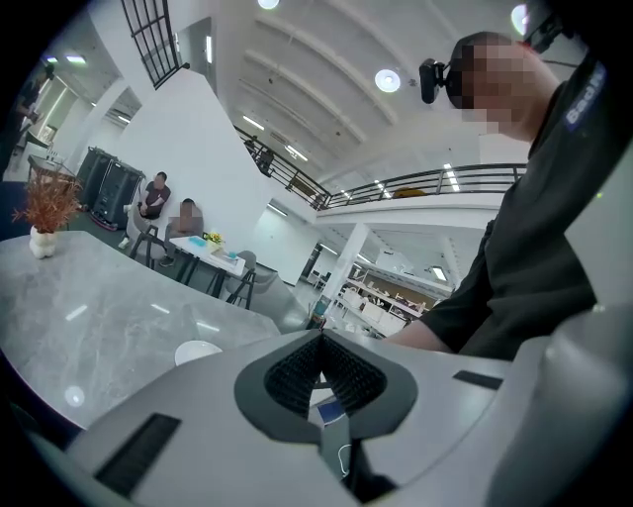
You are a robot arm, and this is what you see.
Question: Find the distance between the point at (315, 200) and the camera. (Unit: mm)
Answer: About 5328 mm.

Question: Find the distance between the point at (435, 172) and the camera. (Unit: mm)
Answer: About 2186 mm.

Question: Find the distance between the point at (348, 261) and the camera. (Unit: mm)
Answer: About 3033 mm.

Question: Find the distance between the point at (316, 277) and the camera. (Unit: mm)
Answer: About 6274 mm.

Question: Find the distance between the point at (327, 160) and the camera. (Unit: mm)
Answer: About 6591 mm.

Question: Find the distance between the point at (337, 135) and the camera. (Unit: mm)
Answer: About 5069 mm.

